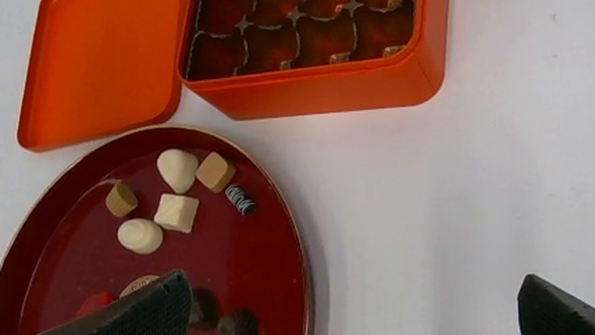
With the gripper as reference, the red plate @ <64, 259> sits to the left.
Measured at the fingertips, my distance to the orange box @ <269, 50> is 29.4 cm.
Measured against the claw, the chocolate @ <238, 328> lies left.
